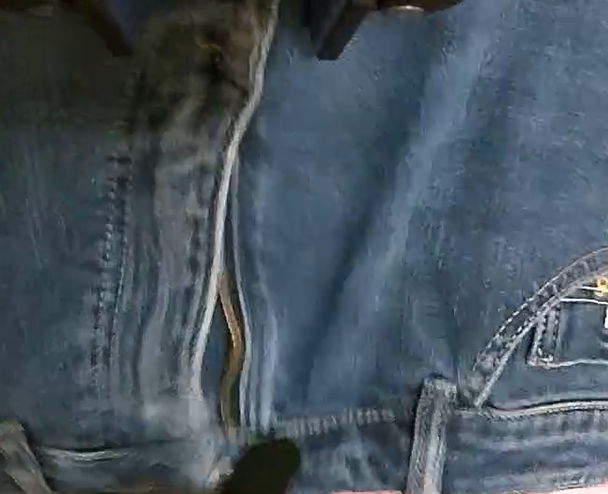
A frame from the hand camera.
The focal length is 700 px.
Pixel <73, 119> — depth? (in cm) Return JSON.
{"value_cm": 16.2}
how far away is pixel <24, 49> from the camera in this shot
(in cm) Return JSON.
{"value_cm": 15.1}
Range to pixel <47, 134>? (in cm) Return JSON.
{"value_cm": 16.3}
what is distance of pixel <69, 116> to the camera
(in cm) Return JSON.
{"value_cm": 16.1}
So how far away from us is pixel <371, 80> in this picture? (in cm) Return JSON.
{"value_cm": 16.8}
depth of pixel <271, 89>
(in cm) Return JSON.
{"value_cm": 16.4}
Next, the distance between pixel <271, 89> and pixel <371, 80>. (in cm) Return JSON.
{"value_cm": 2.5}
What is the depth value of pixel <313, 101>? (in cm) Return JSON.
{"value_cm": 16.9}
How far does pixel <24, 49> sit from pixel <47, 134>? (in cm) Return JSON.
{"value_cm": 2.2}
